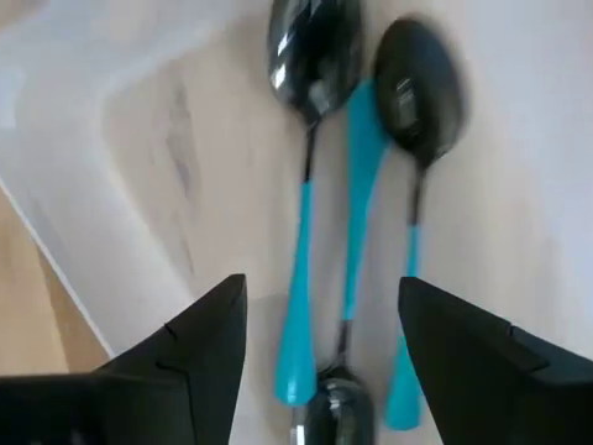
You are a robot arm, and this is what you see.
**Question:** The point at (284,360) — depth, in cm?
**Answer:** 19.5 cm

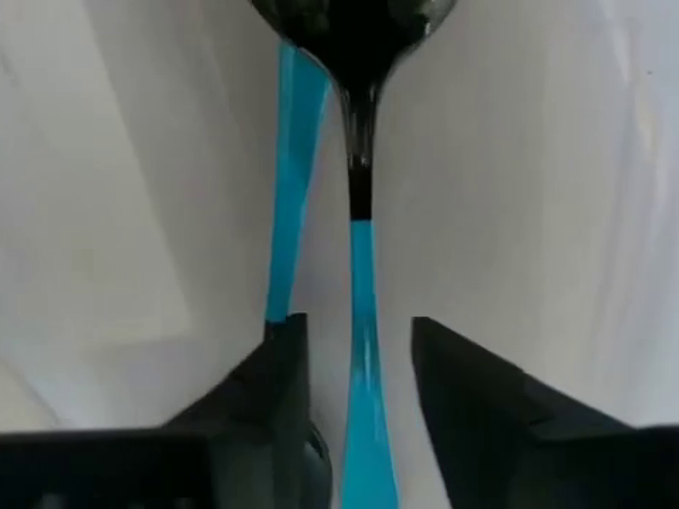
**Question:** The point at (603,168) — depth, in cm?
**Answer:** 10.2 cm

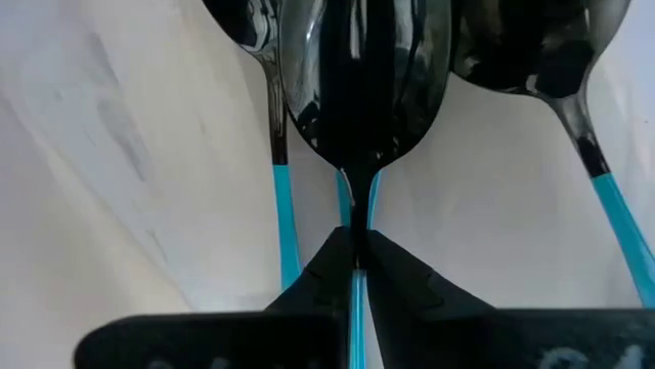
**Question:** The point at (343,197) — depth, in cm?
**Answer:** 11.1 cm

